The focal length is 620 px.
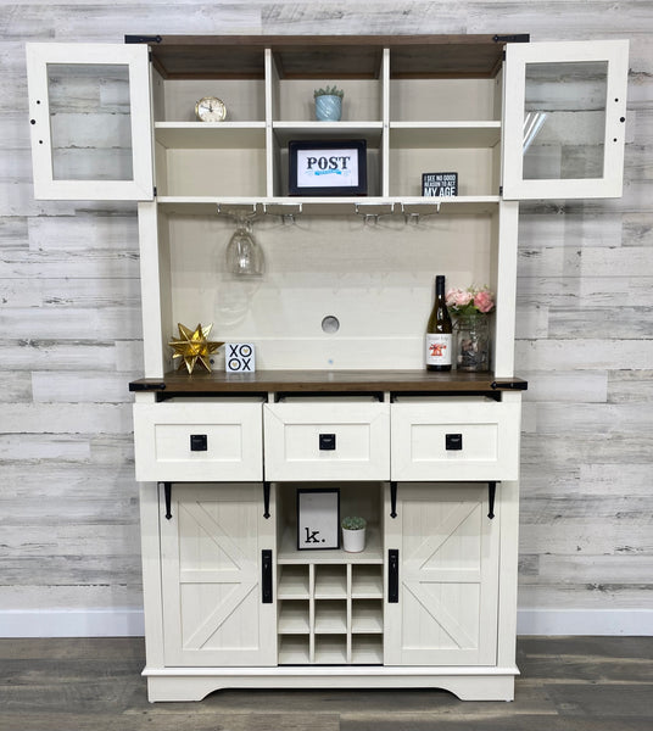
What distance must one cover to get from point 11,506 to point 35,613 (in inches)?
17.7

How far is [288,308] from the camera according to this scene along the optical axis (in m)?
2.34

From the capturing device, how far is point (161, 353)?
2.06 m

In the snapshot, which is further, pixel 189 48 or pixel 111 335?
pixel 111 335

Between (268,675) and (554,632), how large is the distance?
1.19 metres

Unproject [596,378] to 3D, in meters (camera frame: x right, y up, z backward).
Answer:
(1.06, -0.05, -2.42)

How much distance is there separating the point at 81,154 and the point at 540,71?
58.0 inches

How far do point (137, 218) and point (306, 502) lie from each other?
1263 millimetres

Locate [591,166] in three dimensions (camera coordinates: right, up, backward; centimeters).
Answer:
(84, 63, -196)

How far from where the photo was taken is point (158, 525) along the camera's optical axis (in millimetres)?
2047

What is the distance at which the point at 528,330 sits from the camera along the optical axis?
2404 millimetres

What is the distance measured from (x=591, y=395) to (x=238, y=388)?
141cm

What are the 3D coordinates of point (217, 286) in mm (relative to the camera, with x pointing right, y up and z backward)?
(-411, 296, -2330)

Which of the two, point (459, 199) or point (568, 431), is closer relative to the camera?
point (459, 199)

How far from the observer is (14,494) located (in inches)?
97.4

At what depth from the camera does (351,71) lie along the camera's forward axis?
87.4 inches

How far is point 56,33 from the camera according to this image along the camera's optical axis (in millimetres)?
2320

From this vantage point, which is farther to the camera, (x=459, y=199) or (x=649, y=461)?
(x=649, y=461)

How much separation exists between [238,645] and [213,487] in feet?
1.78

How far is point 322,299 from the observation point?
2.34 metres

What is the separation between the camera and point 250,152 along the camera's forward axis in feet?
7.48
